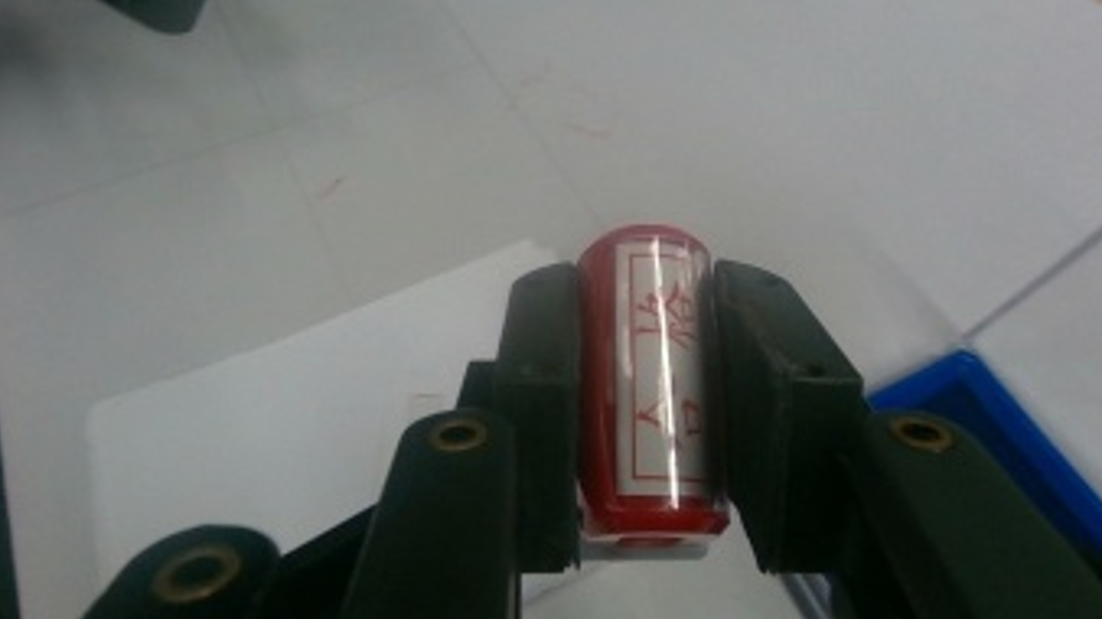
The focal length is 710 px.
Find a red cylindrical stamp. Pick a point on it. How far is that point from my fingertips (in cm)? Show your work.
Where the fingertips would meet: at (637, 337), depth: about 11.2 cm
Red cylindrical stamp: at (647, 467), depth: about 9.0 cm
Ahead = object depth - fingertip depth = 9.0 - 11.2 = -2.2 cm
Right of the fingertips: about -0.1 cm
Down from the fingertips: about 1.5 cm
Straight-line distance = sqrt(ahead^2 + right^2 + down^2) = sqrt((-2.2)^2 + (-0.1)^2 + 1.5^2) = 2.7 cm
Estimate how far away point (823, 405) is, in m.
0.075
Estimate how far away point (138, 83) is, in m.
0.291
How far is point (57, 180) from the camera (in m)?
0.262
